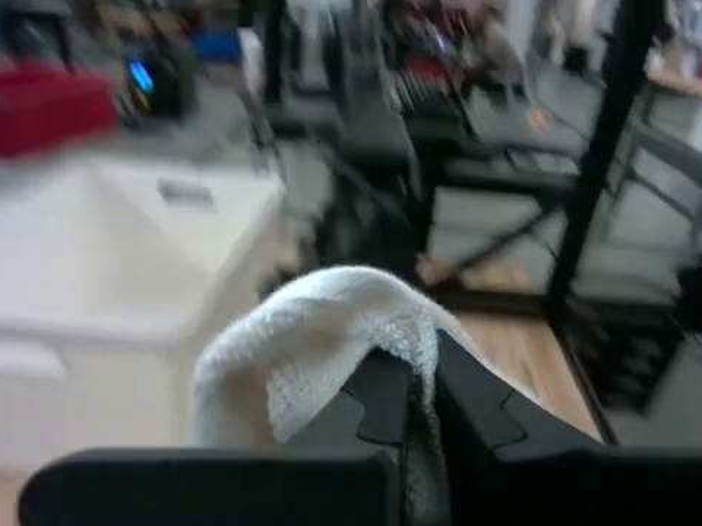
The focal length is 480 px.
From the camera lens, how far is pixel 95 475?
0.116 ft

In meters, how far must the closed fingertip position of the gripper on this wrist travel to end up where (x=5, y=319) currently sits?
0.386

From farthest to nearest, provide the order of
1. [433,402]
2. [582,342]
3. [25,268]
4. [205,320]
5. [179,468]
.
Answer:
[582,342], [25,268], [205,320], [433,402], [179,468]

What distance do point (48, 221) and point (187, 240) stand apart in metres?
0.178

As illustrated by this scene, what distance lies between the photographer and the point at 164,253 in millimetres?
732

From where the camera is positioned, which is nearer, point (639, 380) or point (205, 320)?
point (205, 320)

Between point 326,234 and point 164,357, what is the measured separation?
14.95 inches

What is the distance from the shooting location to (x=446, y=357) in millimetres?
88

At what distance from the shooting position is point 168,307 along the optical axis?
2.383ft

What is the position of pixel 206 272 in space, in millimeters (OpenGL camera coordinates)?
(-220, -15, -737)

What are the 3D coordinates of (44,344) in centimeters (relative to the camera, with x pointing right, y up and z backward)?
(-24.0, -6.4, -37.7)

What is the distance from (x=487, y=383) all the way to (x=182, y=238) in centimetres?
70.5

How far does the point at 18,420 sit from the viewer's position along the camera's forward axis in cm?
43.6

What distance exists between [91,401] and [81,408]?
0.053 ft

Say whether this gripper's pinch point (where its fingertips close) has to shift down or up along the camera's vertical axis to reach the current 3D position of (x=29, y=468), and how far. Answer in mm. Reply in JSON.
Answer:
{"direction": "down", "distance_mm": 185}

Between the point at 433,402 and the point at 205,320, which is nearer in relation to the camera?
the point at 433,402

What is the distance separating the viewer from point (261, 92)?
1035mm

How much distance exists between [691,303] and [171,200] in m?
0.859

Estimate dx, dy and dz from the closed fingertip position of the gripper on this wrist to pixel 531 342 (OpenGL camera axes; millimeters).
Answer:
(269, -105, -621)

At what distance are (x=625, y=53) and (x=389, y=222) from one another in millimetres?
430

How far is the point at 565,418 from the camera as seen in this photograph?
59.4cm

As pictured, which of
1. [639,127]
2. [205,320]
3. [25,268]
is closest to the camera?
[205,320]

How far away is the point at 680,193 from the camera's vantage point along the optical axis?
8.858ft

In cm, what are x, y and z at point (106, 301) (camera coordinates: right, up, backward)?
(-36.1, -5.7, -71.2)

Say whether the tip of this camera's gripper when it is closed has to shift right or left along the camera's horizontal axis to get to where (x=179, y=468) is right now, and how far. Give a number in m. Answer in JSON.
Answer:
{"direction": "left", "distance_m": 0.027}

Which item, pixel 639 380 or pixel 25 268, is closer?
pixel 25 268

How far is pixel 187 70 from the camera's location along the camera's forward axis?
4.437 meters
